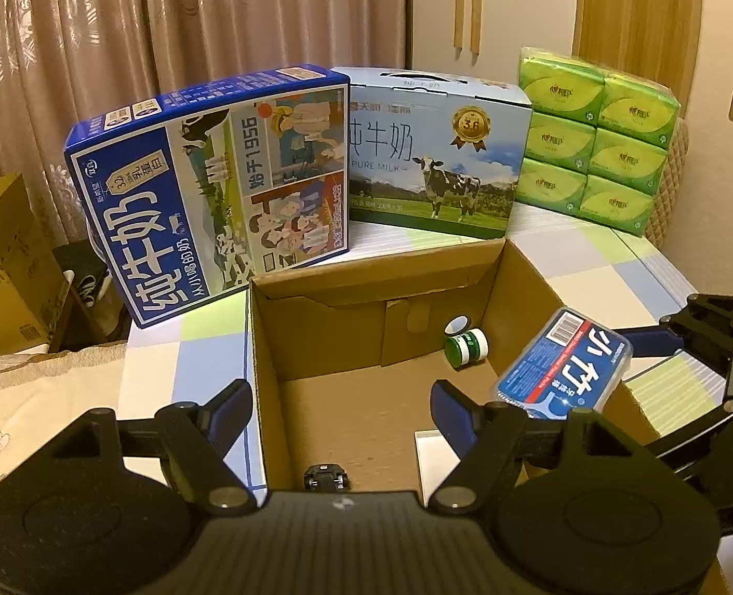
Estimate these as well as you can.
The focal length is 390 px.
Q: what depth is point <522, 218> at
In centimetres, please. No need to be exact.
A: about 57cm
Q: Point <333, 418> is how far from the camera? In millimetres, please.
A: about 327mm
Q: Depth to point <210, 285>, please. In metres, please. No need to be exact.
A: about 0.41m
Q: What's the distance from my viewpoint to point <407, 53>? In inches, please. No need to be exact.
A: about 47in
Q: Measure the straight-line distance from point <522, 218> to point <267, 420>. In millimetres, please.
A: about 513mm
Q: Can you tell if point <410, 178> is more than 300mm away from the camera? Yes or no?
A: yes
